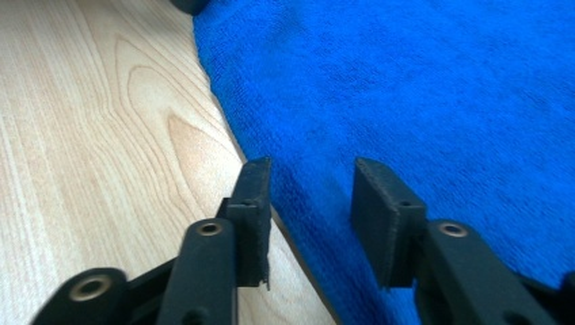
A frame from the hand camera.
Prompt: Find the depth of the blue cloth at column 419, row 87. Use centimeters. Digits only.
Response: 15.4

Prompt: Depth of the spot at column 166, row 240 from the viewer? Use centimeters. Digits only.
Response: 11.3

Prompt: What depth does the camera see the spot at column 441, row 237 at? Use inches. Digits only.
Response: 2.5

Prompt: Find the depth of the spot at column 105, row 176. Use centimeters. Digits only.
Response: 12.6

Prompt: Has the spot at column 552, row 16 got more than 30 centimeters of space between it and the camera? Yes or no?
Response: No.

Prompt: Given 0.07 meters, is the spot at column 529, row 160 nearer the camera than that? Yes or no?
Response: No.

